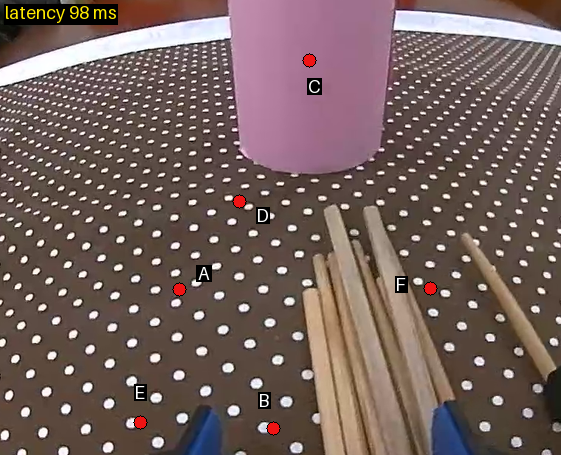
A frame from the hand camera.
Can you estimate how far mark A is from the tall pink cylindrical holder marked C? 10.6cm
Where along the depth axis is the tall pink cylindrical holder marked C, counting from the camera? 18.2cm
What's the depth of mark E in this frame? 12.2cm
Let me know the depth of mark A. 16.2cm
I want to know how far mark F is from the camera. 15.6cm
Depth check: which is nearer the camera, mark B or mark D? mark B
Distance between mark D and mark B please 10.5cm
